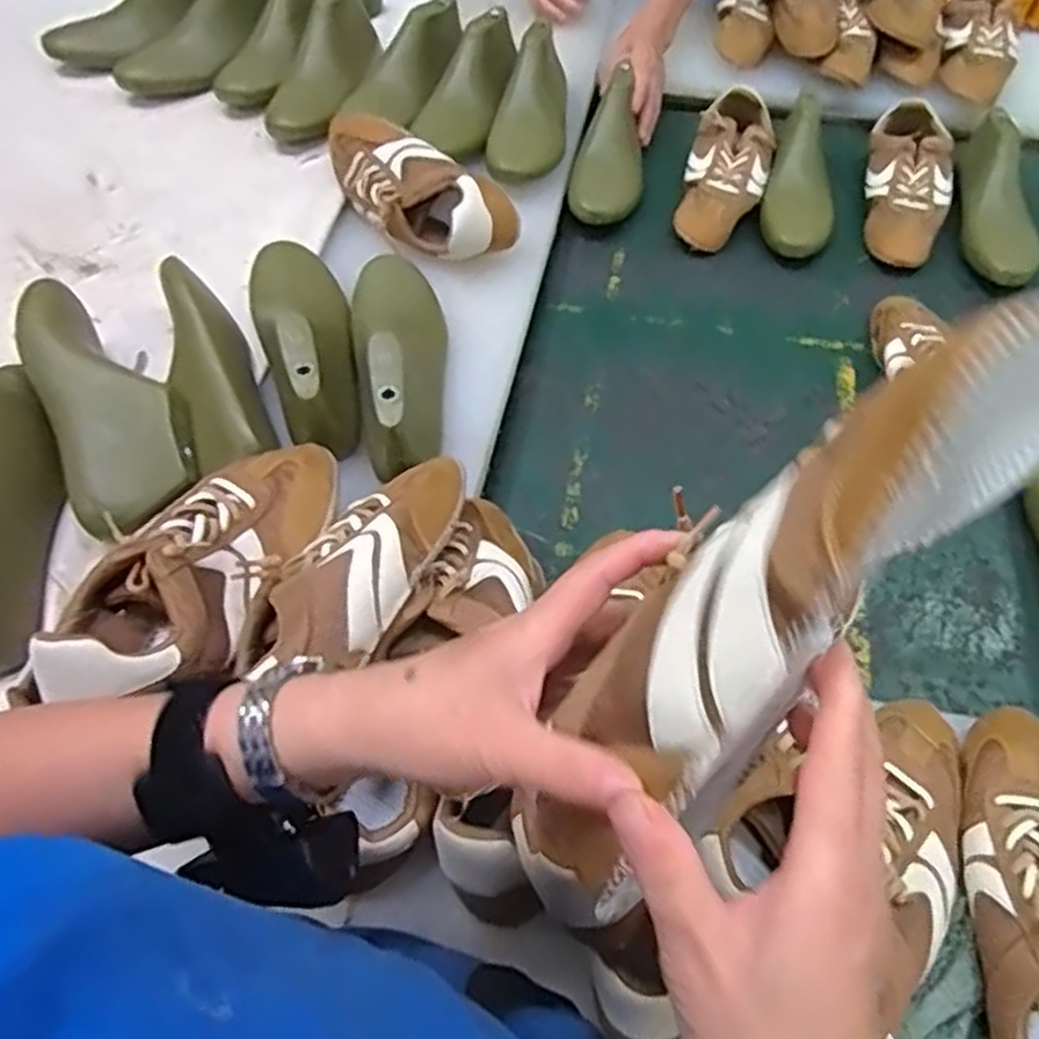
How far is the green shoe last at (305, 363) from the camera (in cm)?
72.0
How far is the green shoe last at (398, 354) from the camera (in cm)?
71.6
